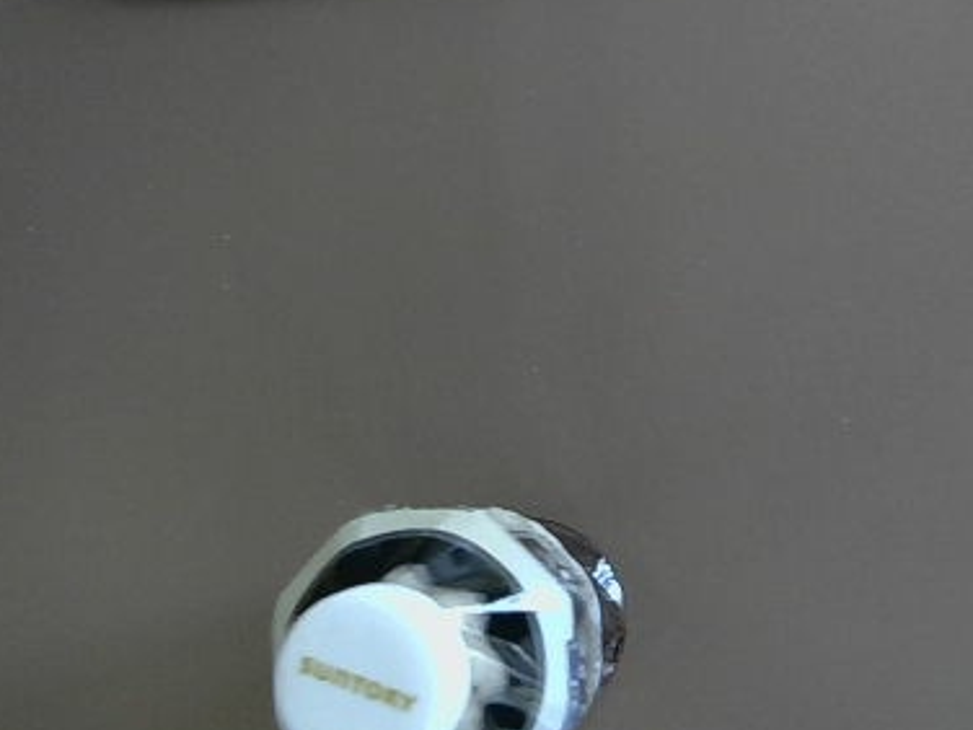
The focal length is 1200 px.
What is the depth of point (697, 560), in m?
0.390
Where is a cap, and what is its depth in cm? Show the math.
Pixel: (371, 674)
Endpoints: (286, 637), (457, 722)
Size in the image = sqrt((457 - 286)^2 + (722 - 637)^2) = 191 px
Real size ≈ 3.2 cm
Depth = focal length * real size / size in the image = 1200 * 3.2 / 191 = 20.1 cm
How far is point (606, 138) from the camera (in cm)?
41.4
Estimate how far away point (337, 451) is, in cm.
41.5
